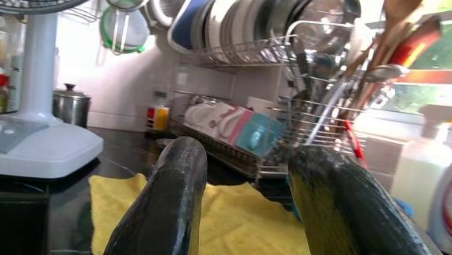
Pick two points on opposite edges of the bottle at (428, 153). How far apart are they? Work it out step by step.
Actual span ≈ 15.2 cm
Edge pixels: (410, 203), (447, 105)
Apparent span = sqrt((447 - 410)^2 + (203 - 105)^2) = 105 px
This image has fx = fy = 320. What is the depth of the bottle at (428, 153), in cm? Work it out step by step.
Distance from the camera = focal length * actual span / apparent span = 320 * 15.2 / 105 = 46.3 cm
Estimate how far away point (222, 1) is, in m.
0.811
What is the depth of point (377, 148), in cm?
55.2
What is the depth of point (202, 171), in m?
0.087
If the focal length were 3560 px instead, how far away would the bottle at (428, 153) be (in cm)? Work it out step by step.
Distance from the camera = focal length * actual span / apparent span = 3560 * 15.2 / 105 = 515.4 cm
